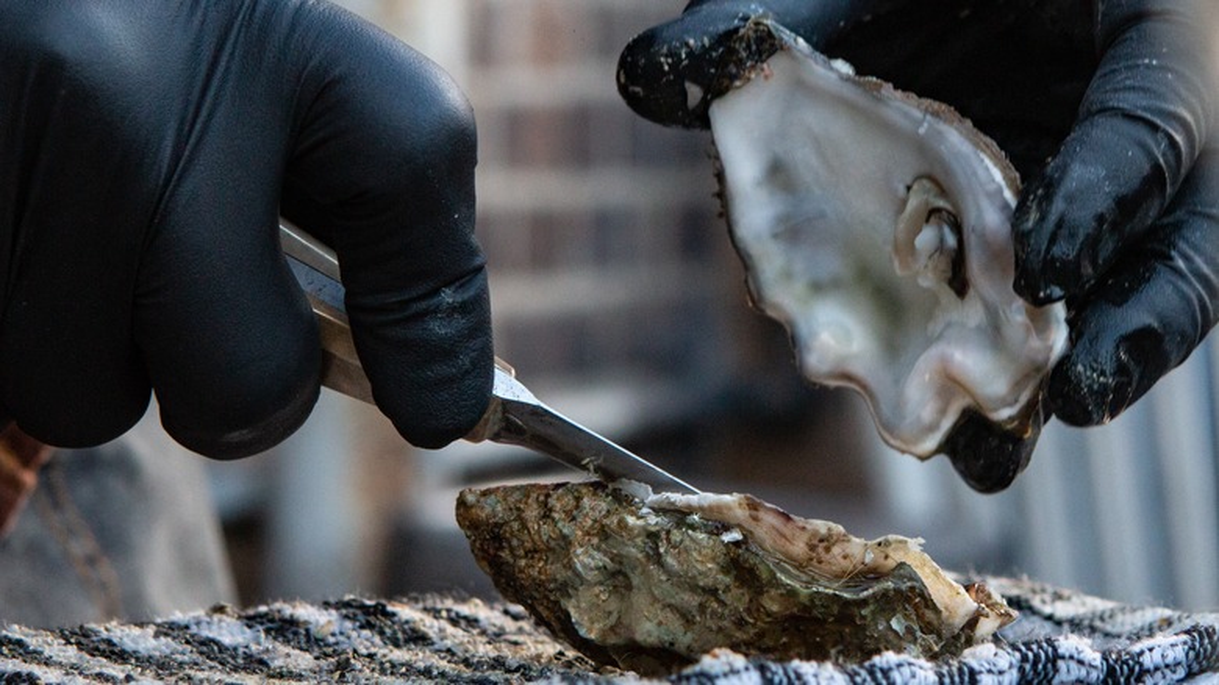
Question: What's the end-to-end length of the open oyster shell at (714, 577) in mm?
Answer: 83 millimeters.

